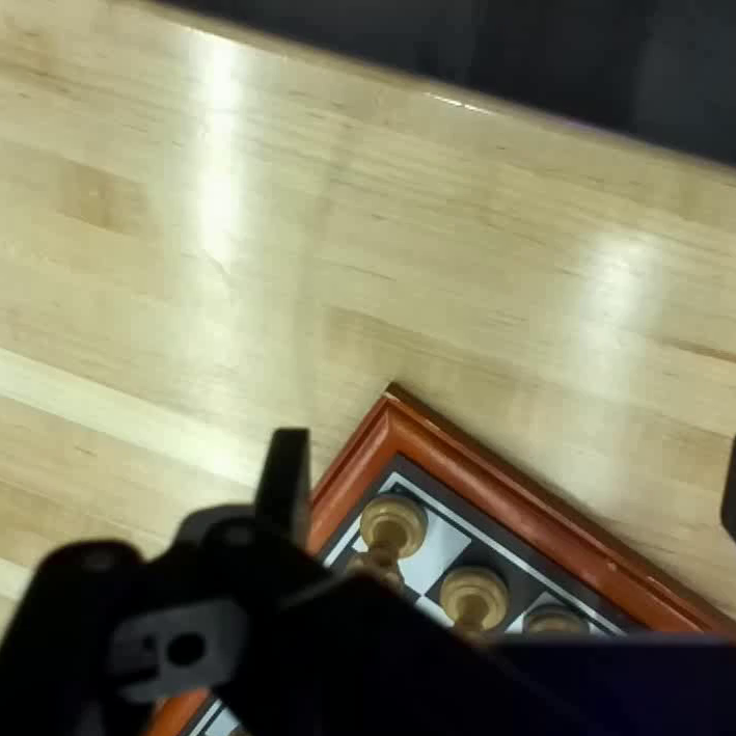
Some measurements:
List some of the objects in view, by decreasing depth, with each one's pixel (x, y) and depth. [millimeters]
wooden chess piece: [392, 526], 329 mm
wooden chess piece: [475, 599], 328 mm

